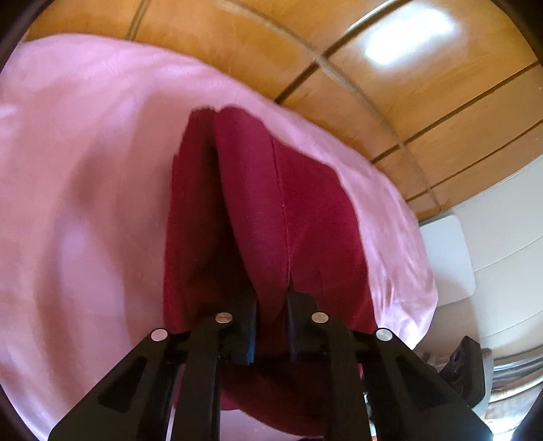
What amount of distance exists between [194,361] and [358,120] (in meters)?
0.603

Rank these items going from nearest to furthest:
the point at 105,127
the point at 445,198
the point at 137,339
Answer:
the point at 137,339
the point at 105,127
the point at 445,198

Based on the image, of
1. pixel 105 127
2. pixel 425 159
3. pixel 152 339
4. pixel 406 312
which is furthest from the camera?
pixel 425 159

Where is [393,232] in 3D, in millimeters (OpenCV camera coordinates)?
(344, 15, 531)

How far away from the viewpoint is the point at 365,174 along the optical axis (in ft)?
1.733

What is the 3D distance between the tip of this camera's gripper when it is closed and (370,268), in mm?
312

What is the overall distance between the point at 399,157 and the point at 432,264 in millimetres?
731

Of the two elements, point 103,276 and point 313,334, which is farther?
point 103,276

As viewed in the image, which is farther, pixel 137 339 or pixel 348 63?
pixel 348 63

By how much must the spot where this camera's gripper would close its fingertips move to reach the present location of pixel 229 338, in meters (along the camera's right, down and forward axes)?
(-0.016, 0.006, -0.061)

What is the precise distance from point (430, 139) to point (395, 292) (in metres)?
0.509

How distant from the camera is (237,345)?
66 mm

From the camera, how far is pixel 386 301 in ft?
1.216

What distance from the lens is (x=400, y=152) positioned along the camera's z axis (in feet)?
1.895

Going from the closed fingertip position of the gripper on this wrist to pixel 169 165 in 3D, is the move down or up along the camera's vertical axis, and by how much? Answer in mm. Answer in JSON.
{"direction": "up", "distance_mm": 101}

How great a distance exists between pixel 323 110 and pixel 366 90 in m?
0.126

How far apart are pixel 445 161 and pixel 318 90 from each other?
0.596 metres

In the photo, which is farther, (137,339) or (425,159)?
(425,159)

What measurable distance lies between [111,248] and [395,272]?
0.549 m

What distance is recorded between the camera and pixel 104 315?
0.375 feet

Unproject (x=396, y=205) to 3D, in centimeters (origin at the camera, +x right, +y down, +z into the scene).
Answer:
(44.0, -8.1, 65.2)

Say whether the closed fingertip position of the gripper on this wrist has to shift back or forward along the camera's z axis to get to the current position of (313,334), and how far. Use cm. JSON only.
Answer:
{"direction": "back", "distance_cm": 5.8}

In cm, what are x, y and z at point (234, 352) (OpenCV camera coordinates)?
(-1.3, 4.4, 6.3)

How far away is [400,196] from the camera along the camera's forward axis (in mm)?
747

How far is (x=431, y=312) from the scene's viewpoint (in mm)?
623

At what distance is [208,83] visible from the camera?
273mm

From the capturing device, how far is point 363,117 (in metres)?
0.471
